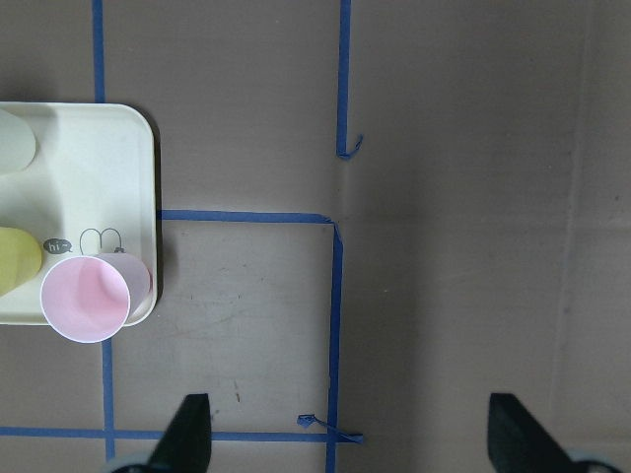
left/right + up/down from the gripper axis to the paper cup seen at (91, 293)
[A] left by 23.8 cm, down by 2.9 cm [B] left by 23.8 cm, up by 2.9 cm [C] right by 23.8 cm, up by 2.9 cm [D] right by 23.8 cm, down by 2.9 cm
A
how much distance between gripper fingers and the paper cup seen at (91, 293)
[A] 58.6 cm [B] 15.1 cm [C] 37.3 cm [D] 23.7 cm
C
